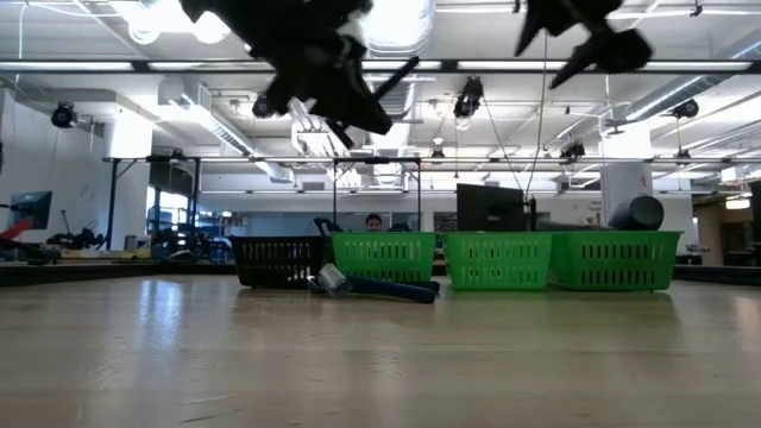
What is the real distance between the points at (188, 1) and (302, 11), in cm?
10.0
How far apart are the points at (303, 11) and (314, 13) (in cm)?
1.1
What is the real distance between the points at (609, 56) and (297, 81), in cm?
35.6
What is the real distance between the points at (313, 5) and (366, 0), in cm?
4.6
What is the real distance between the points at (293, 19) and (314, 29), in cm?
2.1
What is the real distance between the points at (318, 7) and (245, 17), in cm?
6.5
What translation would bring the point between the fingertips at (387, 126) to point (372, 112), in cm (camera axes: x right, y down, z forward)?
-1.4, -1.0, -1.7
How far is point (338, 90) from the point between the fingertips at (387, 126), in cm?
5.9
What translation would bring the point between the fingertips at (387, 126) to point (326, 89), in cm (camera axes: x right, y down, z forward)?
-5.5, -2.3, -4.5
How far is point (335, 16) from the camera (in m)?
0.331
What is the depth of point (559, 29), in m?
0.491
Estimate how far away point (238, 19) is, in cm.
34.2
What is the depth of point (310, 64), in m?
0.284
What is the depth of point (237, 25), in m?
0.347
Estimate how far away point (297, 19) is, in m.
0.332
